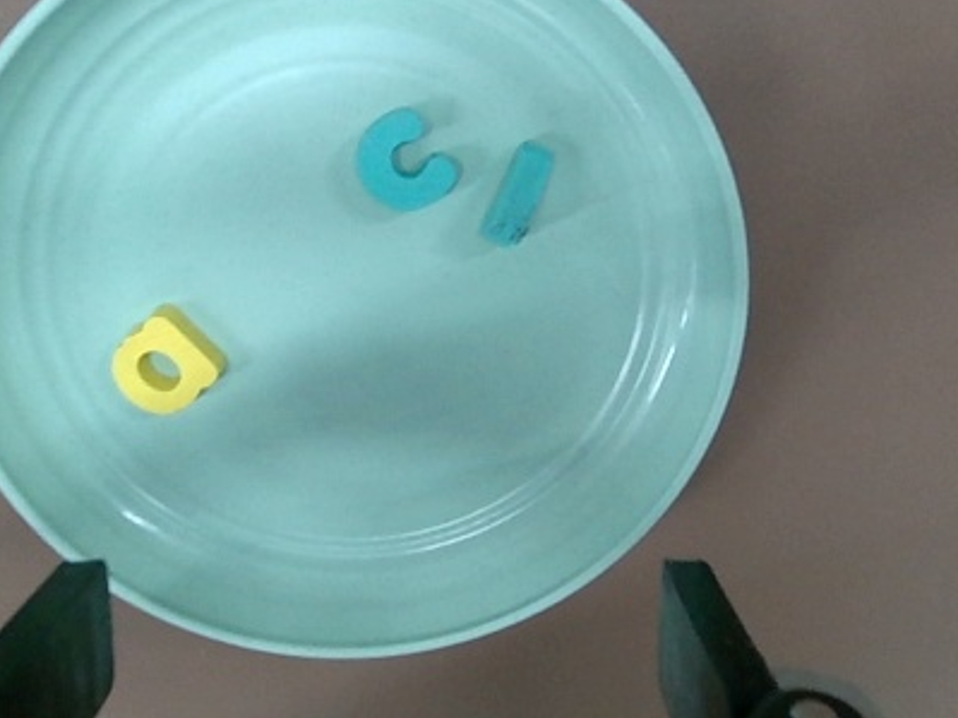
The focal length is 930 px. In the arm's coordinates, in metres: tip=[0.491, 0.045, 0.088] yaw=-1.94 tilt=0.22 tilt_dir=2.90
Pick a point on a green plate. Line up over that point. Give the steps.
Green plate: pixel (447, 423)
Going straight down, the gripper lands at: (398, 356)
Offset right in the picture: about 0.013 m
Offset up in the picture: about -0.020 m
Picture right, in the arm's axes = (cos(yaw), sin(yaw)) = (cos(-1.94), sin(-1.94)) = (-0.361, -0.933)
Picture up, in the arm's axes = (-sin(yaw), cos(yaw)) = (0.933, -0.361)
Move = offset right * picture right + offset up * picture up = 0.013 * (-0.361, -0.933) + (-0.020) * (0.933, -0.361) = (-0.023, -0.005) m
Goal = tip + move = (0.491, 0.045) + (-0.023, -0.005) = (0.468, 0.040) m
Distance to move = sqrt((-0.023)^2 + (-0.005)^2) = 0.024 m
Lined up before the move (within 0.02 m)? 0.024 >= 0.02, so no
